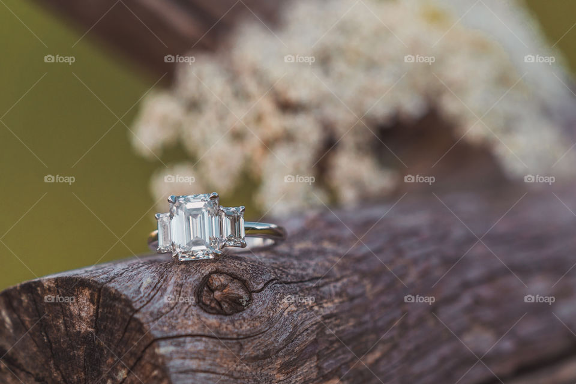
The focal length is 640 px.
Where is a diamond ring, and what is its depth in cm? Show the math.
Position in the image: (208, 229)
Edge pixels: (158, 227), (285, 231)
Size in pixels = √((285 − 158)² + (231 − 227)²) = 127 px
Physical size ≈ 1.9 cm
Depth = focal length × physical size / size in pixels = 640 × 1.9 / 127 = 9.6 cm
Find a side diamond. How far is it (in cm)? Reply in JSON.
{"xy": [232, 226], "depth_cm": 9.9}
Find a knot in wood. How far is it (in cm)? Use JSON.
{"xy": [224, 294], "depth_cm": 8.6}
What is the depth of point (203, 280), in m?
0.086
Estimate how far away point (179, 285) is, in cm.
8.6
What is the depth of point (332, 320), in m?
0.096
